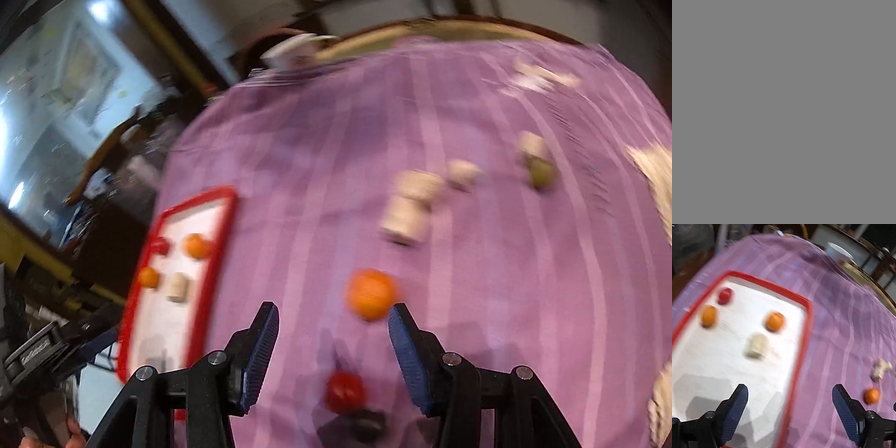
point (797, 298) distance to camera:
29.4 cm
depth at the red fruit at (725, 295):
23.9 cm
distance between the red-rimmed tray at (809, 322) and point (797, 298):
7.1 cm
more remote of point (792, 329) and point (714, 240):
point (714, 240)
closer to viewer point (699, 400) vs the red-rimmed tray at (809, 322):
point (699, 400)
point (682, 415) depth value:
13.4 cm
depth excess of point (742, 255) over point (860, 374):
5.4 cm
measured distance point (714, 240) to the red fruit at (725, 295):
64.1 cm
